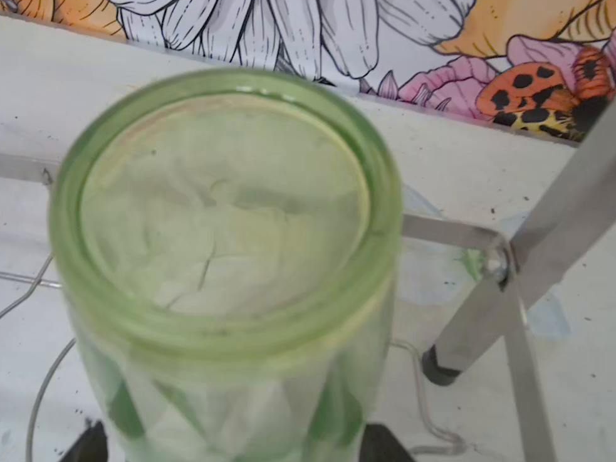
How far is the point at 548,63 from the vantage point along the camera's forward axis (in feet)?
1.037

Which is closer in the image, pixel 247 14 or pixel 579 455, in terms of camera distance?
pixel 579 455

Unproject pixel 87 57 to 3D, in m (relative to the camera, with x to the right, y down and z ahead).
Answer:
(-0.191, -0.140, 0.329)

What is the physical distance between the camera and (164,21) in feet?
1.183

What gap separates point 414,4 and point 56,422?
32.0 cm

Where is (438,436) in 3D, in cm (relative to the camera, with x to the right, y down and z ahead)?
(5.2, 8.1, 19.6)

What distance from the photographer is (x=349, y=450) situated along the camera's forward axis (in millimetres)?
134

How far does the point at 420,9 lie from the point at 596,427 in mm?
247

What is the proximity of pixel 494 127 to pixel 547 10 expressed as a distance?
3.28 inches

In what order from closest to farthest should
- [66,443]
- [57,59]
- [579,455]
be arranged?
[66,443], [579,455], [57,59]

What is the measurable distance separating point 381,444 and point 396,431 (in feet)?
0.371

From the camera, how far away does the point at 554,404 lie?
21.3 centimetres

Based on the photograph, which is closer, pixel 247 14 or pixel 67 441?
pixel 67 441

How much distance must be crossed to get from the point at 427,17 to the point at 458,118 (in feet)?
0.255

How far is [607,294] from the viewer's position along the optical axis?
252mm

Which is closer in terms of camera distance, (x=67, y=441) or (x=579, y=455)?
(x=67, y=441)

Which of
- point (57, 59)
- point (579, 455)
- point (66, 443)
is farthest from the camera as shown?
point (57, 59)

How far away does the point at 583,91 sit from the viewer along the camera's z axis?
0.326 m

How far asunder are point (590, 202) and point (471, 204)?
6.43 inches

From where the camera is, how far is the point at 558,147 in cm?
32.1

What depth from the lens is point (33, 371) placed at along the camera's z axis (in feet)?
0.599

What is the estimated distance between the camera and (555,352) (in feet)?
0.747

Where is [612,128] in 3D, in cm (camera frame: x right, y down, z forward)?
(6.7, -2.2, 10.9)
